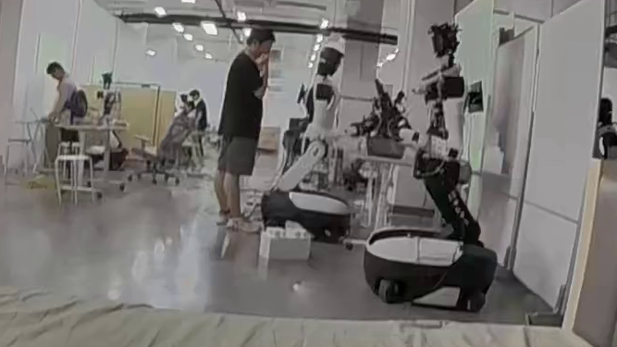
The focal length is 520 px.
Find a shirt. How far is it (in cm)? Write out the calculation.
Position in the image: (241, 116)
Endpoints: (239, 137), (245, 52)
Span in pixels = √((245 - 239)² + (137 - 52)²) = 85 px
True span ≈ 71.0 cm
Distance = focal length · true span / span in pixels = 520 · 71.0 / 85 = 434.4 cm
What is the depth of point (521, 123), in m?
3.396
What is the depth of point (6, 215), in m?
4.301
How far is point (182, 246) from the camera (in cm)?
379.8
